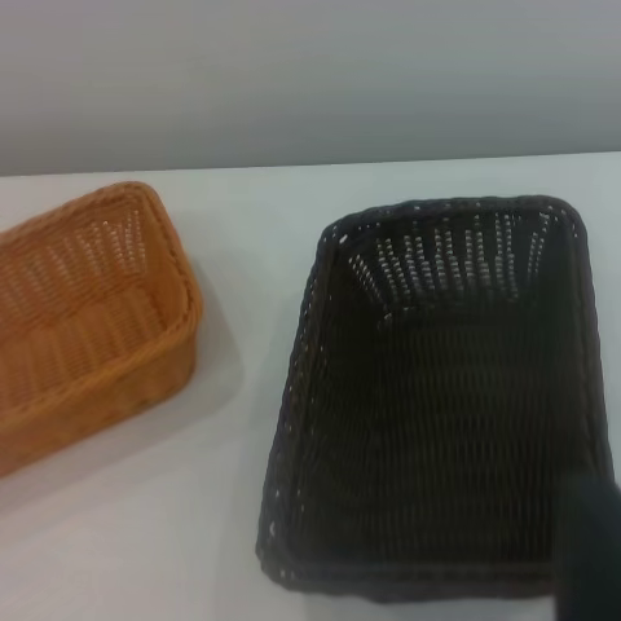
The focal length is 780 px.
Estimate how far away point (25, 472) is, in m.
0.581
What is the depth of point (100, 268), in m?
0.662
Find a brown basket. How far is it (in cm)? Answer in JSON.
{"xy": [86, 311], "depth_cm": 66.4}
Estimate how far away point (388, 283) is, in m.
0.608
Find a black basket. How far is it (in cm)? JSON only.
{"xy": [445, 403], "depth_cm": 55.4}
